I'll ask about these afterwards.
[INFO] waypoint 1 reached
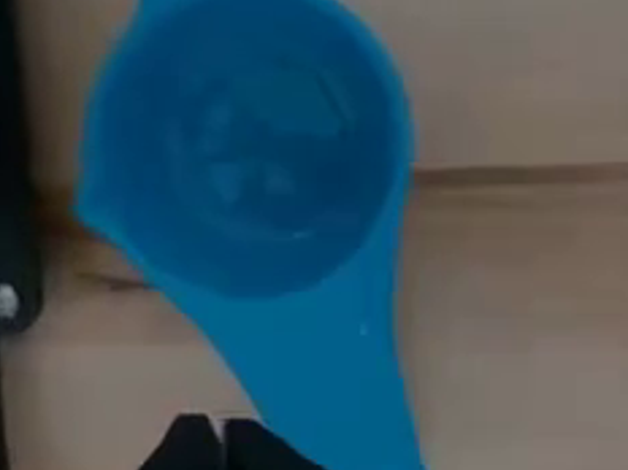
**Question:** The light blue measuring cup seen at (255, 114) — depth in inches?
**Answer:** about 8.1 inches

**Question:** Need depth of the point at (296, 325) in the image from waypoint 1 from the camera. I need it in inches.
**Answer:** about 7.8 inches

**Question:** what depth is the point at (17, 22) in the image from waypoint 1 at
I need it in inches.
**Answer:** about 8.8 inches

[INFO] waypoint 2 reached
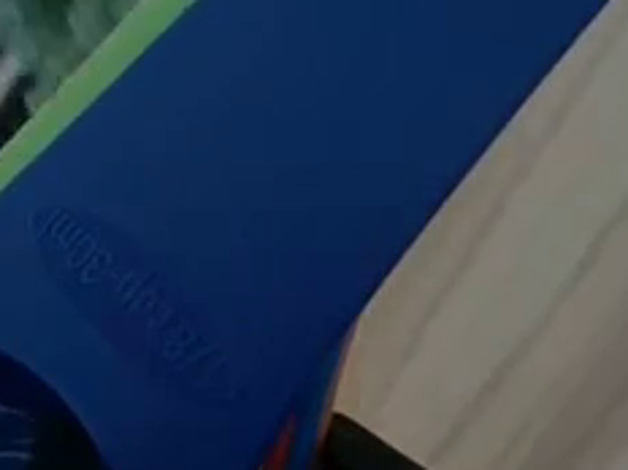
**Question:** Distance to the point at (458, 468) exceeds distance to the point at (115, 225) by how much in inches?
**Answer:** about 10.5 inches

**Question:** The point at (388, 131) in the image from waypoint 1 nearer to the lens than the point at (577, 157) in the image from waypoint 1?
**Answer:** yep

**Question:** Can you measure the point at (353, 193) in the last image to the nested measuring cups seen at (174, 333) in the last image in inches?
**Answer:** about 0.8 inches

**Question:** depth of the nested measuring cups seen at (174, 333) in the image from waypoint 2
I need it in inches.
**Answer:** about 3.2 inches

